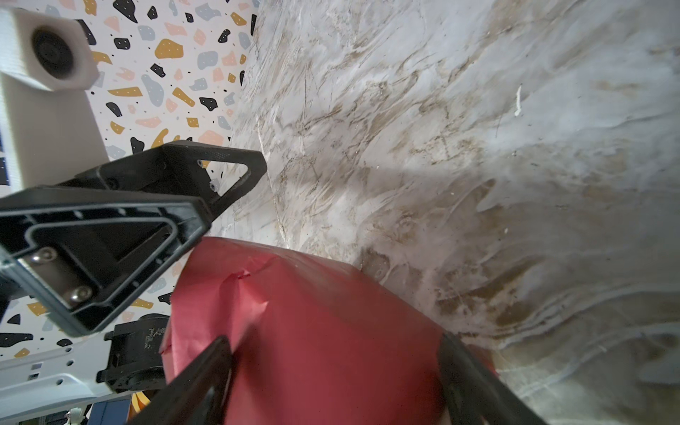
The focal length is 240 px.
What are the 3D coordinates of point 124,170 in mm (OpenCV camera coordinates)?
(-132, -23, 149)

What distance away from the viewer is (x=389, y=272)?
0.198 meters

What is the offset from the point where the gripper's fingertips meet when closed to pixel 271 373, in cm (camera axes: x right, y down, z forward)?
(-2.3, 0.8, -0.4)

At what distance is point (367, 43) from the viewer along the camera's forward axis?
267mm

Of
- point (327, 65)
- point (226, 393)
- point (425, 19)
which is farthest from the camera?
point (327, 65)

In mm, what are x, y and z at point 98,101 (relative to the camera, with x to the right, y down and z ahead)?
(-509, -217, 511)

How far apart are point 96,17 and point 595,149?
80.5 cm

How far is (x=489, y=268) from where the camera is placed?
0.145 m

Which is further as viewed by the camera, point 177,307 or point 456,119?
point 456,119

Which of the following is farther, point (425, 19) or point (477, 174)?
point (425, 19)

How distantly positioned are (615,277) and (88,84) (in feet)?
0.942

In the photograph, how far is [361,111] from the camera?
0.840 ft

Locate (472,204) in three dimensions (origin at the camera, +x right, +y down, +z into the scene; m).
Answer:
(0.092, -0.003, 0.159)

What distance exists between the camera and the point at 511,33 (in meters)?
0.159

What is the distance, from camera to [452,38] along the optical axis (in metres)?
0.190

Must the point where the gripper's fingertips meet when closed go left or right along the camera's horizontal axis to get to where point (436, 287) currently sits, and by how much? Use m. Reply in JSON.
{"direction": "right", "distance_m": 0.072}

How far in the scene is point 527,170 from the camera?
14.0cm

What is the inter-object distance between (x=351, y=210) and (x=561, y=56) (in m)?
0.176

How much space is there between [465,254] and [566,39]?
12.9 centimetres

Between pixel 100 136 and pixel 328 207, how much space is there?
19.1 cm

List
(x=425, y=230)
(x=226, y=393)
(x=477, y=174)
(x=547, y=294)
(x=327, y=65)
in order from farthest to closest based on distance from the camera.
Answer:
(x=327, y=65), (x=425, y=230), (x=477, y=174), (x=547, y=294), (x=226, y=393)

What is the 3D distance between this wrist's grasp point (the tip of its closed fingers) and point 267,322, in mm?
27

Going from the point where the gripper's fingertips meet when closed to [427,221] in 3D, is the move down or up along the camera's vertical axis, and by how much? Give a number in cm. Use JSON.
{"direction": "up", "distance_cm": 4.2}

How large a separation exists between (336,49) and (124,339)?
465mm

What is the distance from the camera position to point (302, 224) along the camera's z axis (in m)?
0.305

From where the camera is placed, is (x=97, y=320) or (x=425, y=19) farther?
(x=425, y=19)

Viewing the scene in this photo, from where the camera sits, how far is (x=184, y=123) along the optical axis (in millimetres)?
610
